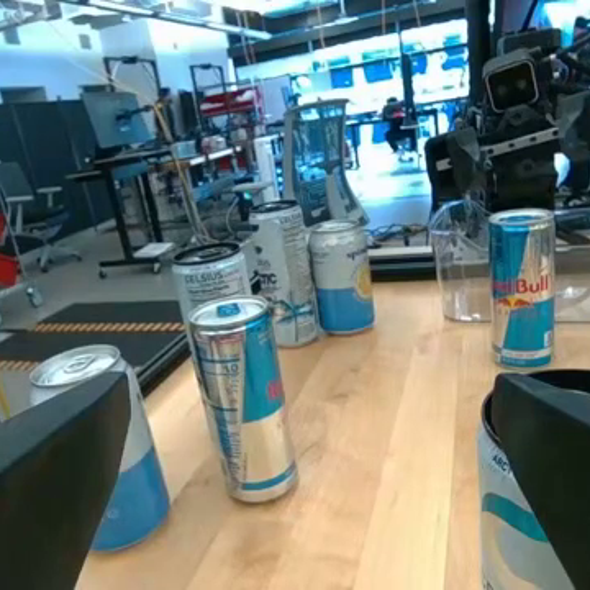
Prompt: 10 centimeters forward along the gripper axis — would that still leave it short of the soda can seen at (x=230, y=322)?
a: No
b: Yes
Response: b

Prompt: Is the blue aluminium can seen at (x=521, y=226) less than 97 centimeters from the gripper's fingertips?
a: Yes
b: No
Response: a

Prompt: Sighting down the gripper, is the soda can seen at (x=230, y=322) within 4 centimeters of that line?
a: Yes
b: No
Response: b

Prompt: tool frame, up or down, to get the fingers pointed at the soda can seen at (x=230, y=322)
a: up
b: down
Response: b

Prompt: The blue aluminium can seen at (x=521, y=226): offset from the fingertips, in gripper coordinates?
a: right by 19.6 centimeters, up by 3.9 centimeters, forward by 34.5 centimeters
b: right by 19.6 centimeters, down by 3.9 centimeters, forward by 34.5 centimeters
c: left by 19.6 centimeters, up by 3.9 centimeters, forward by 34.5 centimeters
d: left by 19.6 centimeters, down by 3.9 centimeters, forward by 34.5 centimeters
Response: b

